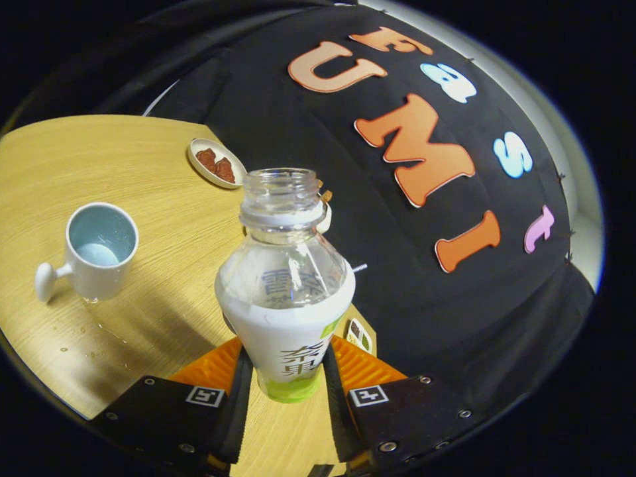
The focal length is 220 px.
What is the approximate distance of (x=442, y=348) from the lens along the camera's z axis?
0.742 m

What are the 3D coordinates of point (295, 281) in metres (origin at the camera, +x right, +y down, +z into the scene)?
(-0.008, 0.018, 0.076)

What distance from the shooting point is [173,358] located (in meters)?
0.183

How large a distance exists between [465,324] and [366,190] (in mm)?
762

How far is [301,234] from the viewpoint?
7.8 centimetres

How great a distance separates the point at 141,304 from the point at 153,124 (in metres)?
0.634

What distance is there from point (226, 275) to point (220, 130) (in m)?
0.796

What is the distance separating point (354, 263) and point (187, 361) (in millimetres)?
584

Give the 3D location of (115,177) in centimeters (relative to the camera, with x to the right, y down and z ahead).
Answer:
(-36.7, -14.1, 25.4)

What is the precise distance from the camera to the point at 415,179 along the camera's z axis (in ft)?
1.899

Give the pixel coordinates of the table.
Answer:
(57,159)

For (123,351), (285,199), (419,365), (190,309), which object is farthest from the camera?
(419,365)

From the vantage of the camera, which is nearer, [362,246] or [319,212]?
[319,212]

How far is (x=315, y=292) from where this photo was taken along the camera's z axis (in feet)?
0.250

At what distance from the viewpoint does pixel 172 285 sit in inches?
10.13

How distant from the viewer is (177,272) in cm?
27.7

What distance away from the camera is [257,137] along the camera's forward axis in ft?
2.066

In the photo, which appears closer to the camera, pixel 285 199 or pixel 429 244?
pixel 285 199
